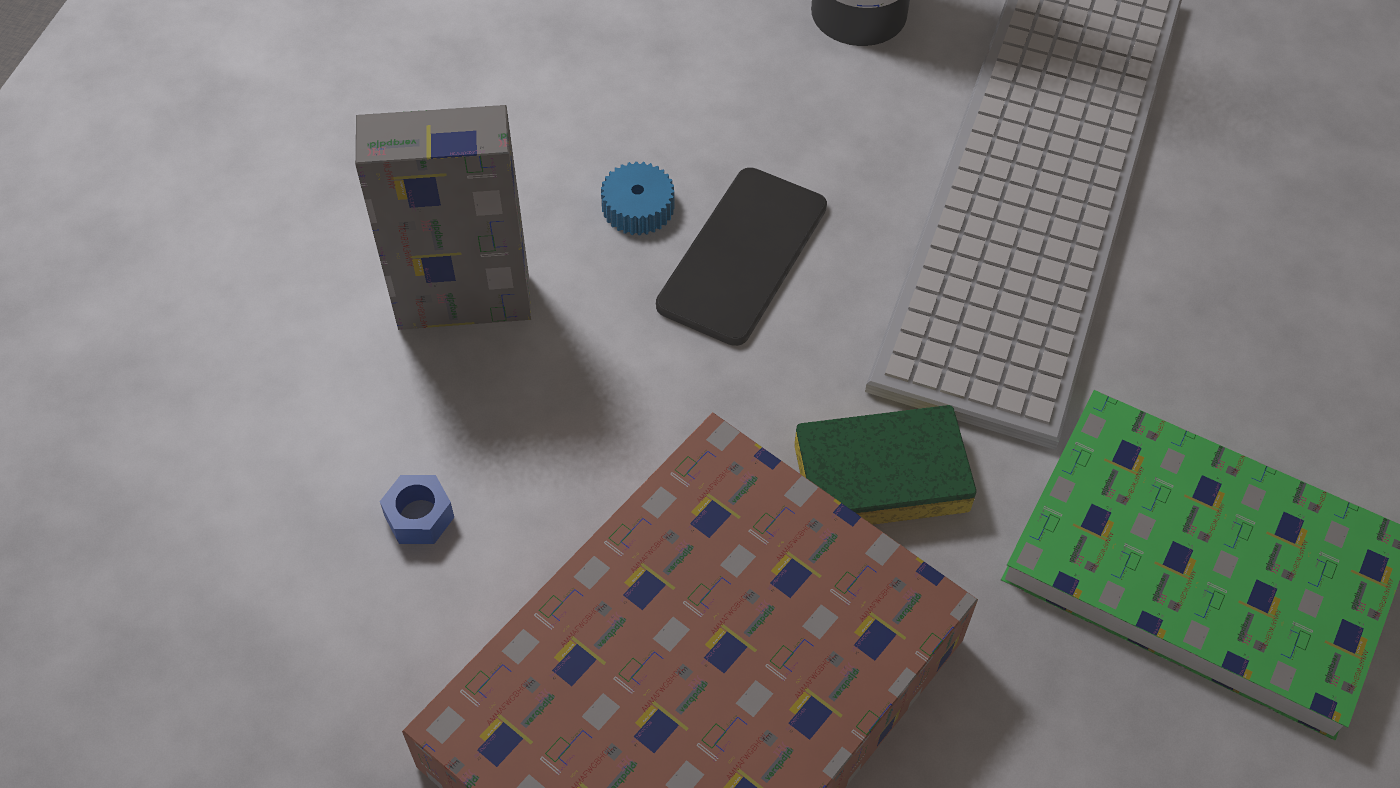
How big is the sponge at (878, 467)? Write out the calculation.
Actual size ≈ 10.4 cm
Edges: (805, 477), (967, 457)
Apparent size = √((967 − 805)² + (477 − 457)²) = 163 px
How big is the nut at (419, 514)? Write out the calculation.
Actual size ≈ 4.8 cm
Edges: (400, 476), (434, 542)
Apparent size = √((434 − 400)² + (542 − 476)²) = 74 px
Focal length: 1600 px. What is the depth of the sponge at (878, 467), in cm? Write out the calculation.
Distance = focal length × actual size / apparent size = 1600 × 10.4 / 163 = 102.1 cm
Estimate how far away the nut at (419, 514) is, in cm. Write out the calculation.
Distance = focal length × actual size / apparent size = 1600 × 4.8 / 74 = 103.8 cm
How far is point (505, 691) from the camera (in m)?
0.888
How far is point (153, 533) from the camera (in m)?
1.006
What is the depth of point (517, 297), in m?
1.073
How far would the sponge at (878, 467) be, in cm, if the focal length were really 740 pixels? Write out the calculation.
Distance = focal length × actual size / apparent size = 740 × 10.4 / 163 = 47.2 cm
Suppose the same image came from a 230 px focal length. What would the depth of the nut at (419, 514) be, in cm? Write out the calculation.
Distance = focal length × actual size / apparent size = 230 × 4.8 / 74 = 14.9 cm
